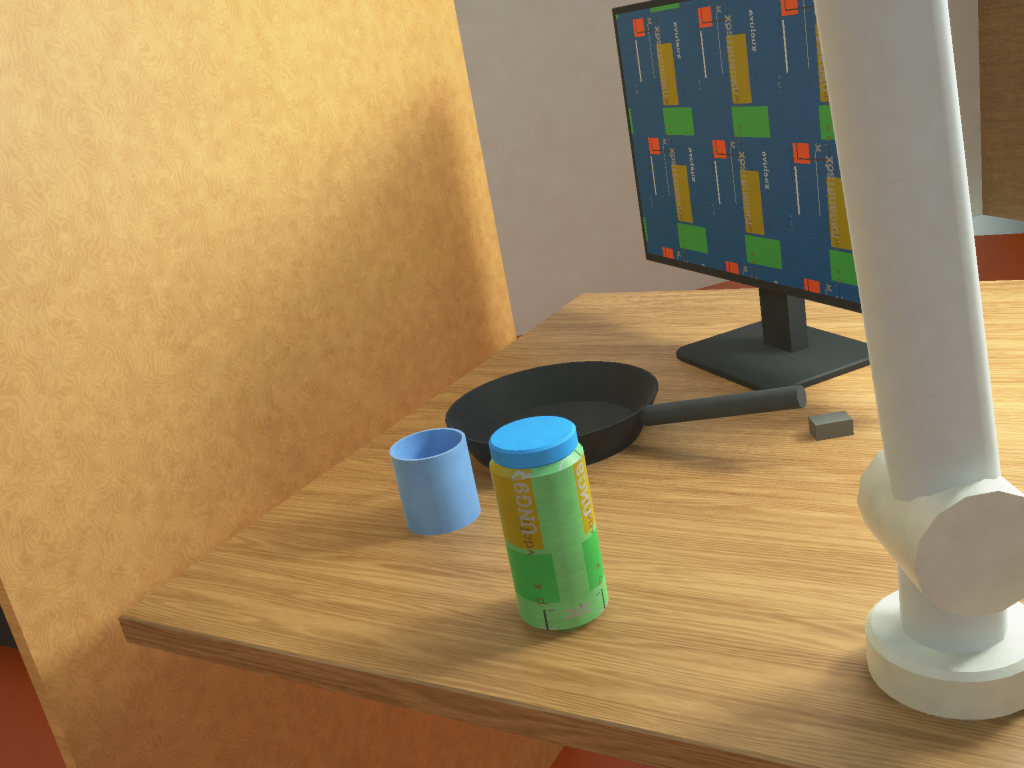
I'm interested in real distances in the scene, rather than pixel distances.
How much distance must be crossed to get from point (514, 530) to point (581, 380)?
48.8 cm

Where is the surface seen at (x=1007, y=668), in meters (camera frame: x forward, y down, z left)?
(0.578, 0.166, -0.290)

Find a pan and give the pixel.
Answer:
(596, 405)

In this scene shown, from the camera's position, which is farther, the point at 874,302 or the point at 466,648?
the point at 466,648

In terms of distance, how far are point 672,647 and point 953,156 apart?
15.16 inches

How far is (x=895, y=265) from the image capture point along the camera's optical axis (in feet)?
1.71

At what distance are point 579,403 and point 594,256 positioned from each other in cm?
361.3

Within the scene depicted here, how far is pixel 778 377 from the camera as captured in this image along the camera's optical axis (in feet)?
3.72

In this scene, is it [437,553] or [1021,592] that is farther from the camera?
[437,553]

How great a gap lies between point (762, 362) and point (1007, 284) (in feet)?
1.32

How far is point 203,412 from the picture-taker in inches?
46.36

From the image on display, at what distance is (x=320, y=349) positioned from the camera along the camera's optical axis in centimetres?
134.9

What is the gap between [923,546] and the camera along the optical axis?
555 mm

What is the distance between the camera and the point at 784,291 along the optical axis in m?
1.16

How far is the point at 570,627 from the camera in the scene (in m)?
0.74

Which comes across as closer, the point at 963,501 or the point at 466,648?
the point at 963,501

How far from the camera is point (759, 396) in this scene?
0.95 m

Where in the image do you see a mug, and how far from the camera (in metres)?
(435,481), 0.922 metres

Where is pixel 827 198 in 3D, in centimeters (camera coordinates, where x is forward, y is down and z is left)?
(104.4, -19.6, -33.3)
